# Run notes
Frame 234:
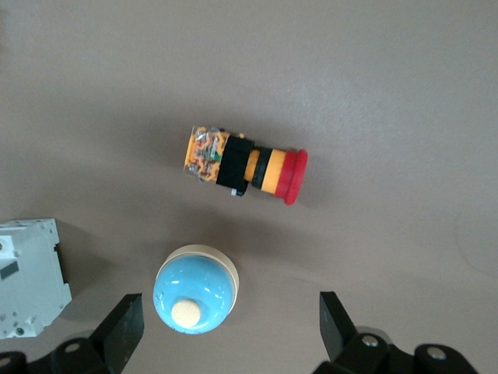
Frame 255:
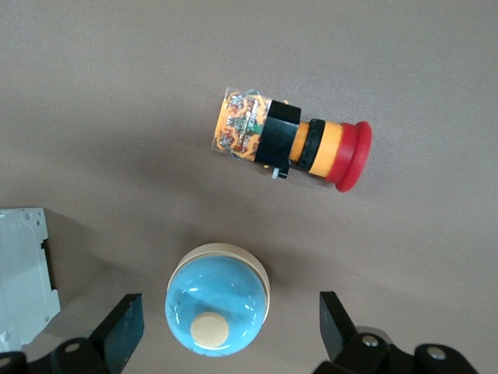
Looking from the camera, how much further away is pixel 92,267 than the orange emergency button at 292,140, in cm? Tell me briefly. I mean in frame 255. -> Depth difference is 4.8 cm.
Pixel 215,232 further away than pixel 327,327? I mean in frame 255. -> Yes
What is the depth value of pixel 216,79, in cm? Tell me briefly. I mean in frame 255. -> Looks like 17.4 cm.
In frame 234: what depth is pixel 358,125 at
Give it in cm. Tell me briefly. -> About 21.0 cm from the camera.
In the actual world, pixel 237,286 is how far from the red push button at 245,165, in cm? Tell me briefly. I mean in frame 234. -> It's about 10.0 cm.
